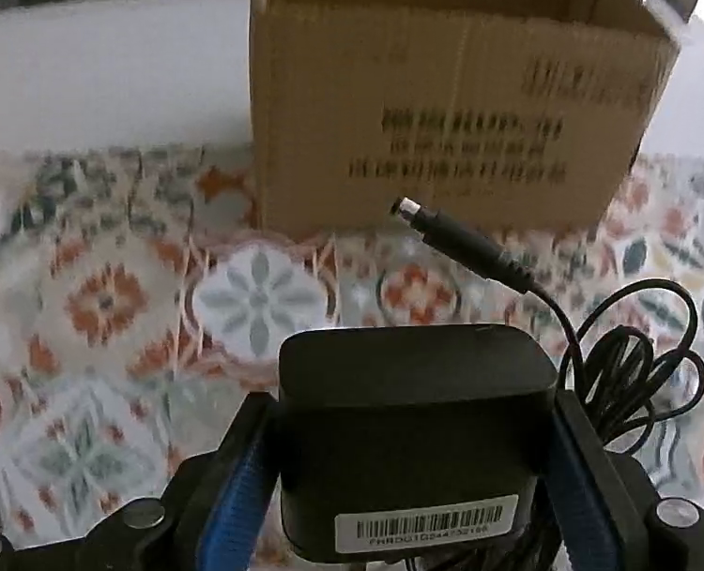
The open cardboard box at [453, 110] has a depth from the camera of 0.29 m.
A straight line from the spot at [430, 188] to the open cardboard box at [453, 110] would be 0.06 m long.
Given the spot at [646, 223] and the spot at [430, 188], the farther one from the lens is the spot at [646, 223].
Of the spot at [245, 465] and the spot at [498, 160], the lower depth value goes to the spot at [245, 465].
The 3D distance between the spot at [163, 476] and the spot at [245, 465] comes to 0.20 m.
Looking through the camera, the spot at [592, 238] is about 0.38 m away.
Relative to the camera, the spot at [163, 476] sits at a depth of 0.26 m.
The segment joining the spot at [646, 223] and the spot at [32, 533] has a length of 0.45 m.
